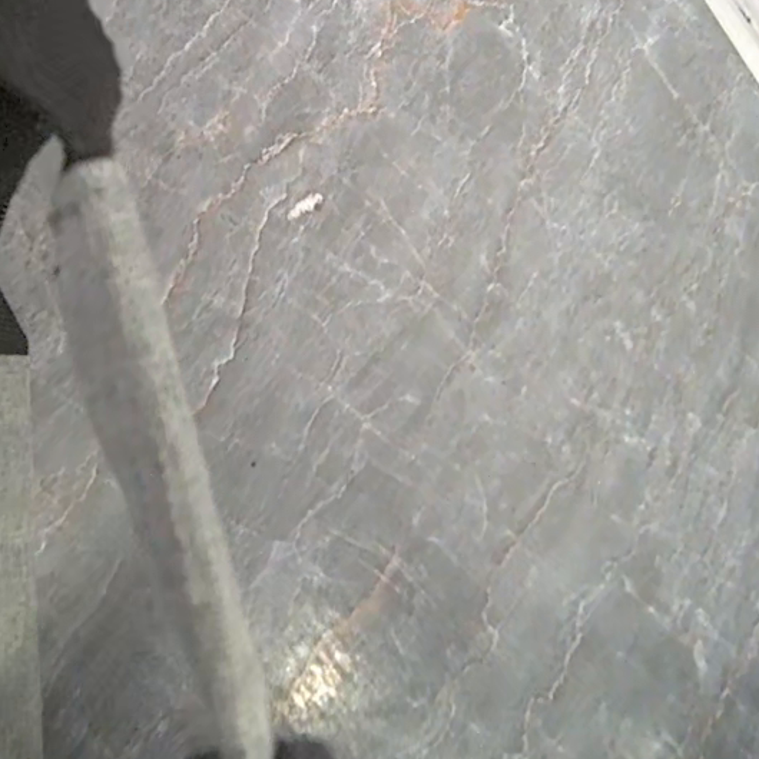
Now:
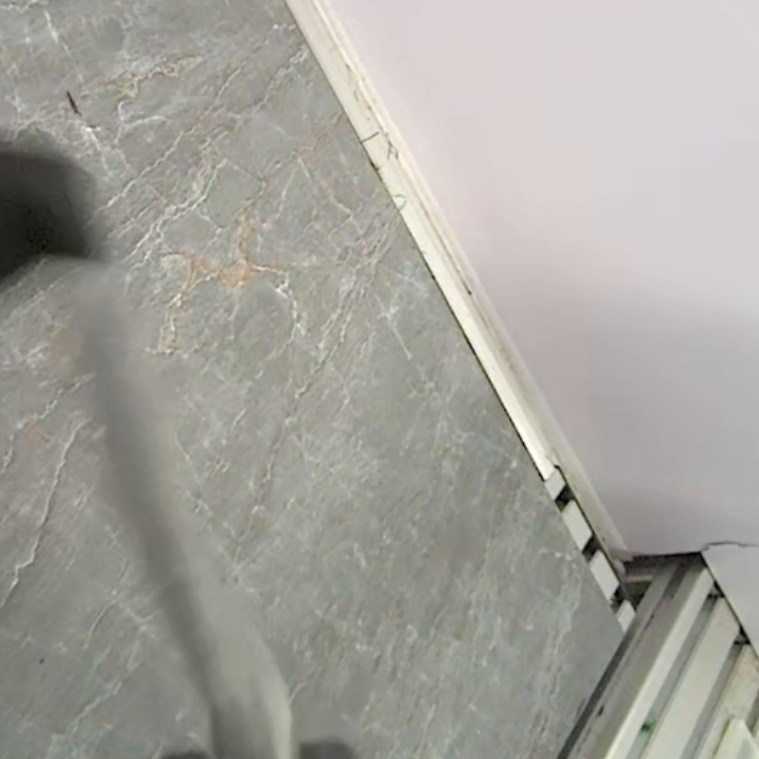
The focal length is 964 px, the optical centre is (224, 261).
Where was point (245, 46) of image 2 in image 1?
out of view
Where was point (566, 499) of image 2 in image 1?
out of view
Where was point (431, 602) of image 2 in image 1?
[717, 385]
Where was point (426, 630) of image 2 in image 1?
[712, 418]
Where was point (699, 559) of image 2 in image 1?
out of view
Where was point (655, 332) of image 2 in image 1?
out of view
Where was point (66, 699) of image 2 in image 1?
[285, 504]
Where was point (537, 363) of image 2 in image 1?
out of view
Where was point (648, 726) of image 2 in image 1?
out of view
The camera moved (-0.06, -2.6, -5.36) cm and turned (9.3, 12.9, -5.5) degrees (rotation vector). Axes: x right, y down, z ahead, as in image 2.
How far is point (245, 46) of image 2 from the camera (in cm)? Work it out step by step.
Match in image 1: out of view, so can't triangulate
Estimated depth ≈ 43.9 cm
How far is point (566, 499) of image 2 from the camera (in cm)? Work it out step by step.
Match in image 1: out of view, so can't triangulate
Estimated depth ≈ 49.0 cm
